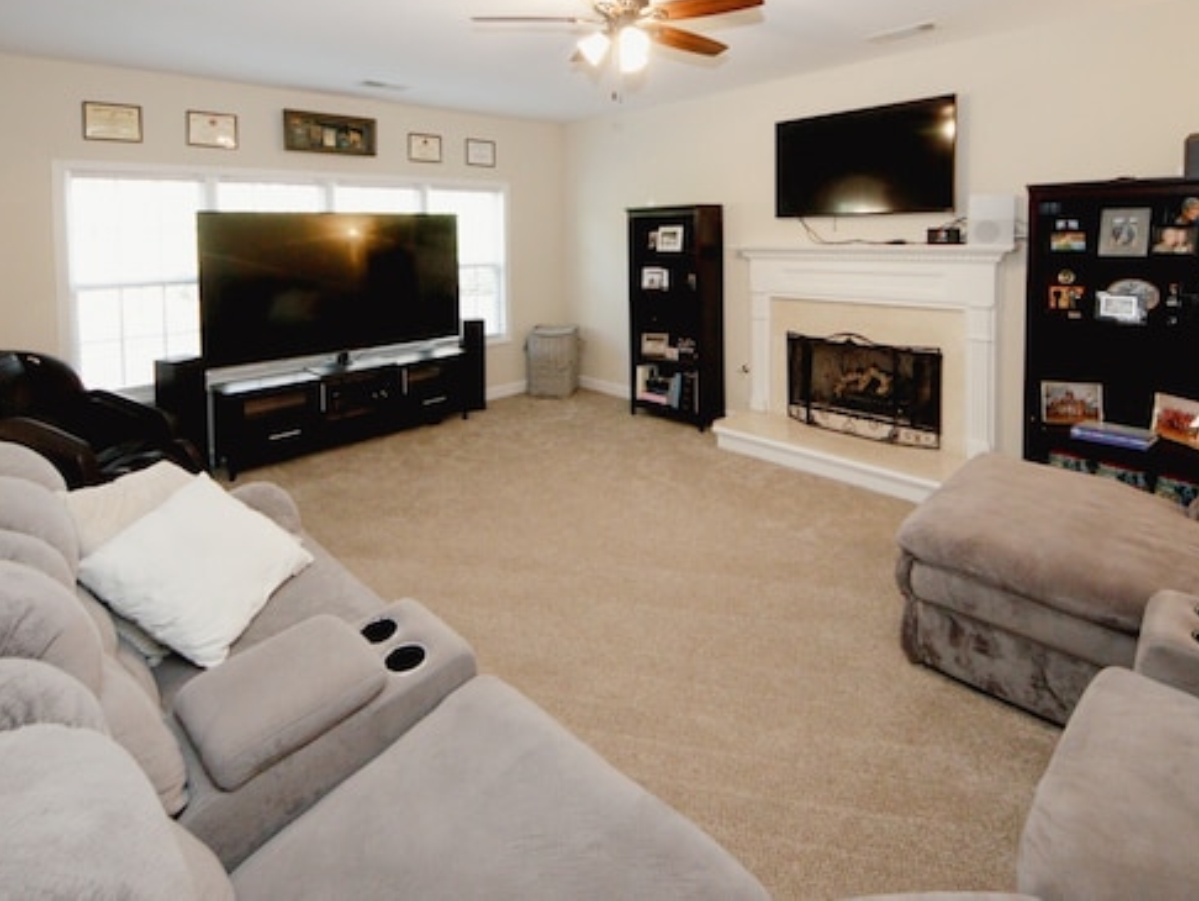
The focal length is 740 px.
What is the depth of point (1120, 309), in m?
3.603
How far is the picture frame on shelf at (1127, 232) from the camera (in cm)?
356.2
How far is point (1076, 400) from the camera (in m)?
3.887
